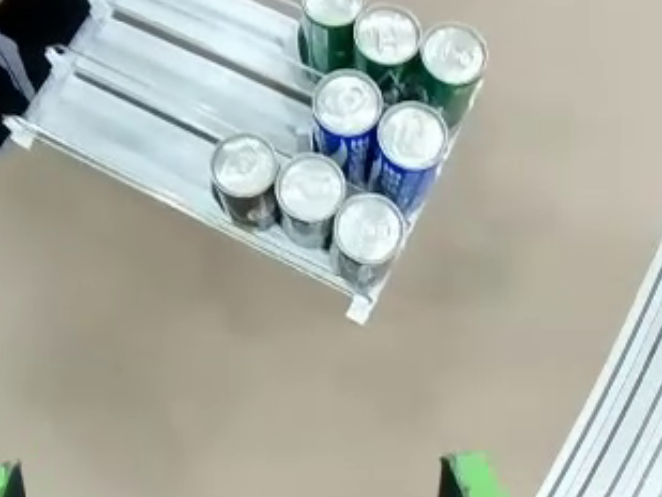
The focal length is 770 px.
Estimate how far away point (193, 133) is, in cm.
71.3
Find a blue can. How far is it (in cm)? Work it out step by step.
Position in the image: (414, 131)
Endpoints: (378, 143), (436, 167)
Apparent size = sqrt((436 - 378)^2 + (167 - 143)^2) = 63 px
Real size: about 4.5 cm
Distance from the camera = focal length * real size / apparent size = 770 * 4.5 / 63 = 55.0 cm
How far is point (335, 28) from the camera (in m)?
0.582
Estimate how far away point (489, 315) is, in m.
0.652
